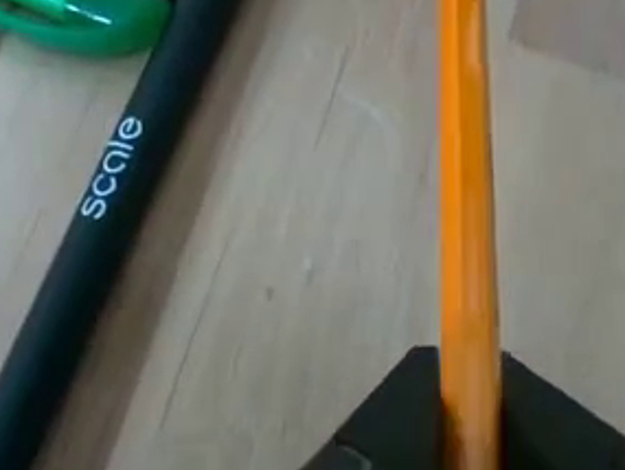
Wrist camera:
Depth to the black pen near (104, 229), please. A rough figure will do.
12 cm
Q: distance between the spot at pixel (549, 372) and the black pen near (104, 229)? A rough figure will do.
8 cm
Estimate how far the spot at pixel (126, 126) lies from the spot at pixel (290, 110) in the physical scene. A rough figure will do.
3 cm
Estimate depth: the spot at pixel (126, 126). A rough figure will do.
13 cm
